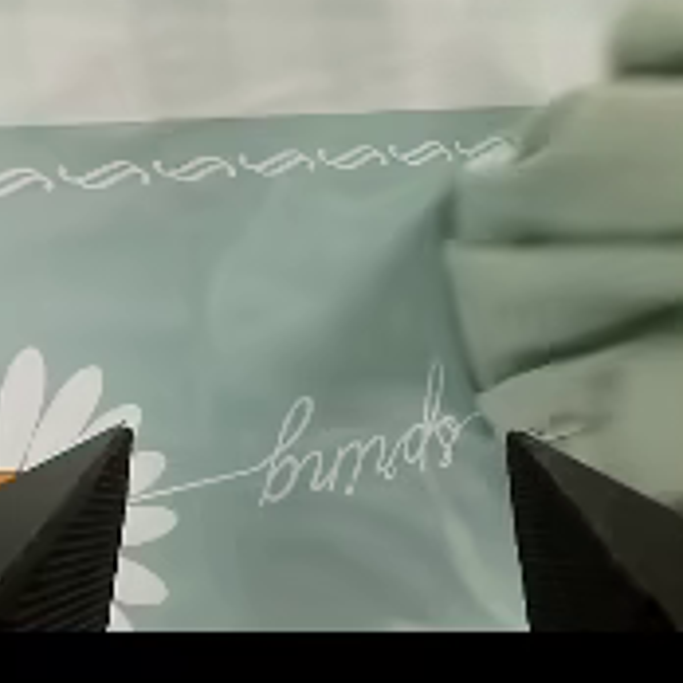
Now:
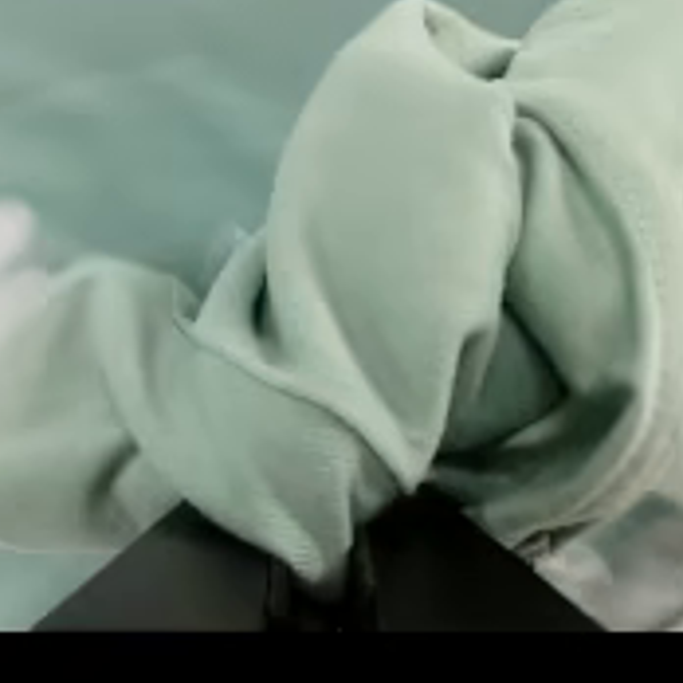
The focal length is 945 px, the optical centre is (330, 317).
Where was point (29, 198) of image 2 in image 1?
[132, 400]
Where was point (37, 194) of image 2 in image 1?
[137, 396]
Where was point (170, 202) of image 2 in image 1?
[244, 384]
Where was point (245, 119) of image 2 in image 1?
[300, 309]
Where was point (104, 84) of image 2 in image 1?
[182, 304]
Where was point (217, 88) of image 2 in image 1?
[274, 289]
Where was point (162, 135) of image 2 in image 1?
[232, 334]
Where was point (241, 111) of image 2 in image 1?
[296, 303]
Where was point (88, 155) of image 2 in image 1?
[174, 360]
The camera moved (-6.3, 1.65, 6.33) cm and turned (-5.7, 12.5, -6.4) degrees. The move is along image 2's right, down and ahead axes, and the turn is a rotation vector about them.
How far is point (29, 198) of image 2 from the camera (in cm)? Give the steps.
In image 1: (132, 400)
Lens distortion: small
Corrected for the turn = (132, 400) rotated by (5.7, -12.5, 6.4) degrees = (-100, 272)
Parallax in x = -100 - 29 = -129 px
Pixels from centre = -100 - 330 = -430 px
Depth = (focal length × move right - pixels from centre × move ahead) / parallax = (945 × (-6.3) - (-430) × 6.33) / (-129) = (-5953.5 - (-2721.9)) / (-129) = -3231.6 / (-129) = 25.1 cm
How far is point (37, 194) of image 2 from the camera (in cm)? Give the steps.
In image 1: (137, 396)
Lens distortion: small
Corrected for the turn = (137, 396) rotated by (5.7, -12.5, 6.4) degrees = (-94, 268)
Parallax in x = -94 - 37 = -131 px
Pixels from centre = -94 - 330 = -424 px
Depth = (focal length × move right - pixels from centre × move ahead) / parallax = (945 × (-6.3) - (-424) × 6.33) / (-131) = (-5953.5 - (-2683.92)) / (-131) = -3269.58 / (-131) = 25.0 cm
